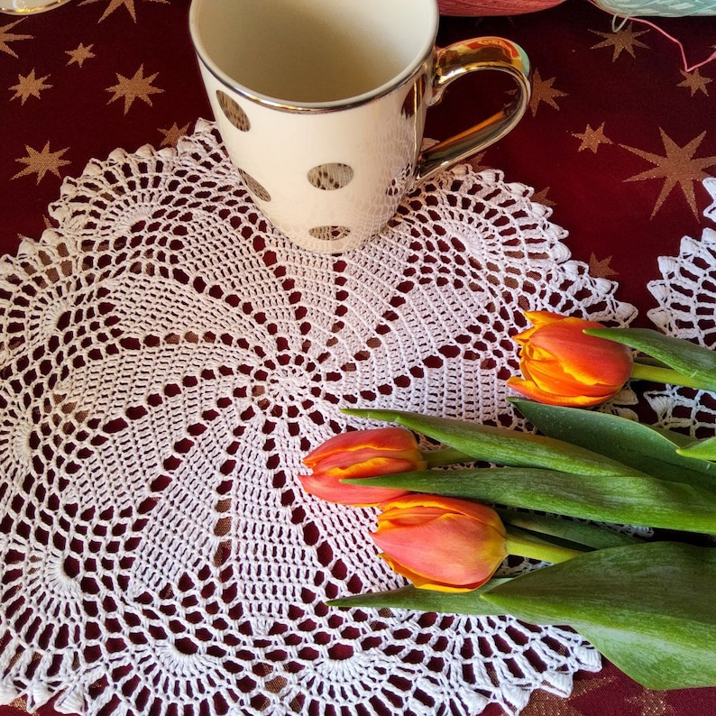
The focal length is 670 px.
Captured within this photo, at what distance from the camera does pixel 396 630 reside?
1.12 ft

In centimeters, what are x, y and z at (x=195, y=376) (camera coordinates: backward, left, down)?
(-39, 10, 1)

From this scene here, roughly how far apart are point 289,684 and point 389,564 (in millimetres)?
77

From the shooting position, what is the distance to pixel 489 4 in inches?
17.8

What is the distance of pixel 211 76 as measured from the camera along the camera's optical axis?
1.04ft

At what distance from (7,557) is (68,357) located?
0.11m

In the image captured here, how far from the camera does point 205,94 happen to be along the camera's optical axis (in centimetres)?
48

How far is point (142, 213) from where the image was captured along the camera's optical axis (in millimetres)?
429

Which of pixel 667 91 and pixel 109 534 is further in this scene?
pixel 667 91

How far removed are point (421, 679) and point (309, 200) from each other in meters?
0.25

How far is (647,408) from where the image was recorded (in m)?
0.38

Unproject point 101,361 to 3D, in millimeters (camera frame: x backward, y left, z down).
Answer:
(-392, 151, 2)

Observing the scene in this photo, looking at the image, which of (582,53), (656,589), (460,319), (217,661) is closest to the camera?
(656,589)

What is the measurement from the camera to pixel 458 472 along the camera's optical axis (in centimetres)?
31

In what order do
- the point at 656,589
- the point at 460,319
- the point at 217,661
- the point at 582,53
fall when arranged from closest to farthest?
the point at 656,589
the point at 217,661
the point at 460,319
the point at 582,53

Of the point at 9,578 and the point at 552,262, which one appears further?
the point at 552,262

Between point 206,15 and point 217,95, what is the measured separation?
0.05 meters

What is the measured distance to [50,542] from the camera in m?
0.35

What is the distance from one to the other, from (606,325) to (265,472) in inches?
8.5

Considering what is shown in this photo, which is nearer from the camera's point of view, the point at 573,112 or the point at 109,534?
the point at 109,534

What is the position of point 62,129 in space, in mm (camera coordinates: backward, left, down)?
(-466, 206, -160)

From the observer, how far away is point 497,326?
40 cm

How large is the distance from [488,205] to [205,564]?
278 millimetres
